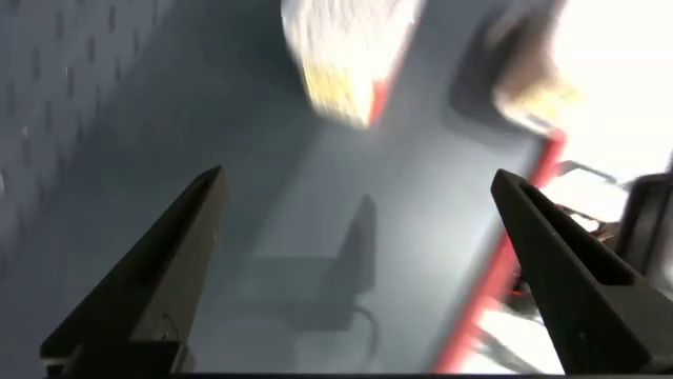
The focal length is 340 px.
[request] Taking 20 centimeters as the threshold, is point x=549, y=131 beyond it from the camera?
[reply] yes
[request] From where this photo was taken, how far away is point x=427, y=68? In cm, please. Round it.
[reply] about 25 centimeters
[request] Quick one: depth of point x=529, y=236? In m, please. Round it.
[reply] about 0.11 meters
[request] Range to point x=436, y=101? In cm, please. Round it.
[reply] about 25 centimeters
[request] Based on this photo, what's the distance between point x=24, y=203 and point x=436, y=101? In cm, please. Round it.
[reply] about 30 centimeters
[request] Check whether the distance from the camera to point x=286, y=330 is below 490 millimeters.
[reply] yes
